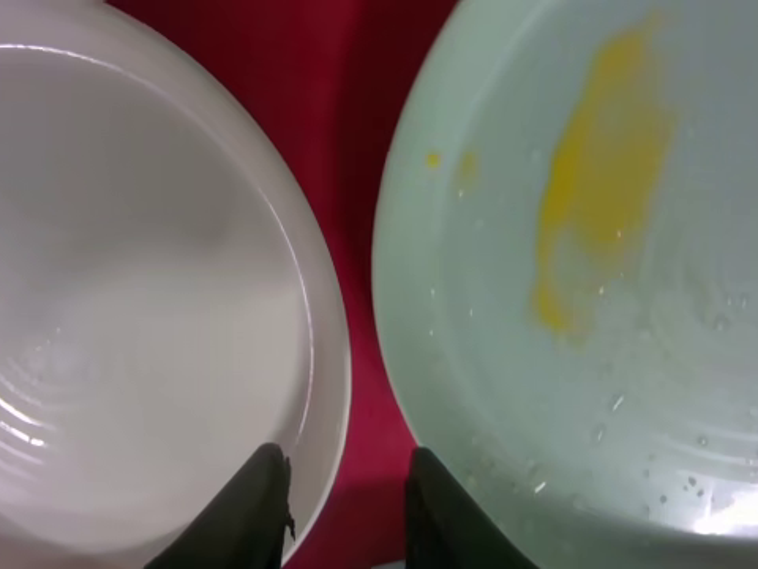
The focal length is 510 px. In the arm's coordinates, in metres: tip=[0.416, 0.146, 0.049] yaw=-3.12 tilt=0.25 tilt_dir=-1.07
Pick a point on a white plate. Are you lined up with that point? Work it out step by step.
White plate: pixel (136, 348)
Where the gripper would land: (363, 363)
Gap right in the image ≈ -0.067 m
Gap up in the image ≈ 0.002 m
Image right, in the arm's axes = (cos(yaw), sin(yaw)) = (cos(-3.12), sin(-3.12)) = (-1.000, -0.022)
Image up, in the arm's axes = (-sin(yaw), cos(yaw)) = (0.022, -1.000)
Move = gap right × image right + gap up × image up = -0.067 × (-1.000, -0.022) + 0.002 × (0.022, -1.000) = (0.067, -0.001) m
New position = tip + move = (0.416, 0.146) + (0.067, -0.001) = (0.483, 0.145) m
Length of the move = √(0.067² + (-0.001)²) = 0.067 m
Lined up (within 0.02 m)? 0.067 ≥ 0.02, so no
